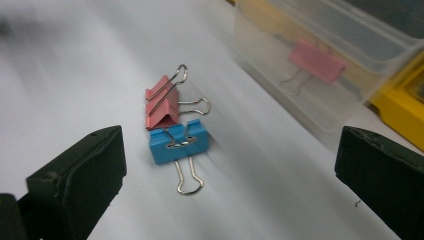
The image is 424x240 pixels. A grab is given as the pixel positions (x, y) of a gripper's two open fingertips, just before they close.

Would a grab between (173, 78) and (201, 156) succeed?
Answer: Yes

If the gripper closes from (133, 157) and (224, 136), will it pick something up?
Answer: Yes

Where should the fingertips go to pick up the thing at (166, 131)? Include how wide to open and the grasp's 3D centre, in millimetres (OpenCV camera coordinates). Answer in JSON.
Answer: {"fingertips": [[158, 79], [190, 164]], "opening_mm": 90, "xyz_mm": [-32, -3, 178]}

